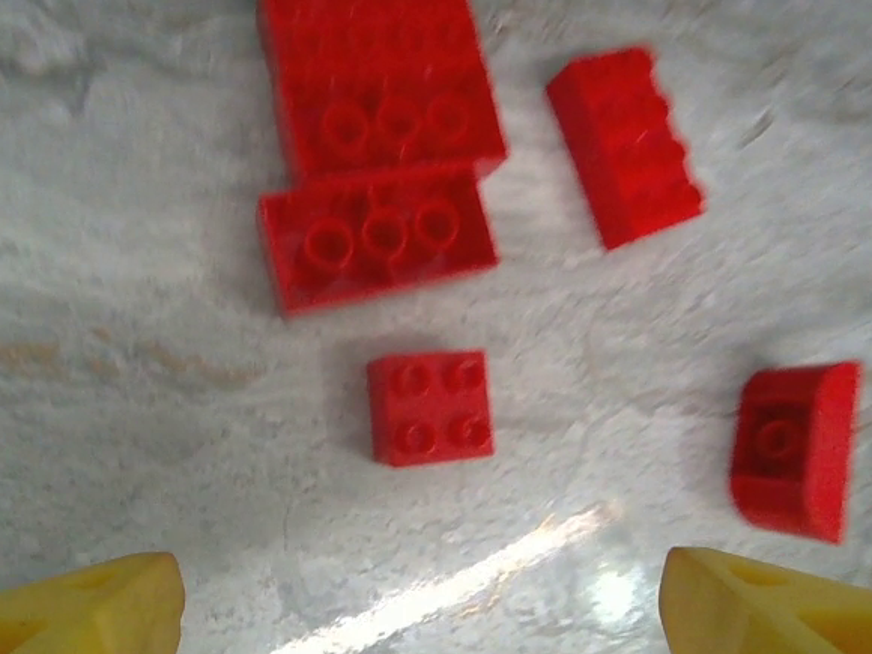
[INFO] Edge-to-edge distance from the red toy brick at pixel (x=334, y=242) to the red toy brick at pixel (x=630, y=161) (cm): 5.1
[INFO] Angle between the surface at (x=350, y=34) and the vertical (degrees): 88
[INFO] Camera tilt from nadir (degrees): 22
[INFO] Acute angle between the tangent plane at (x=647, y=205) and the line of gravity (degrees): 83
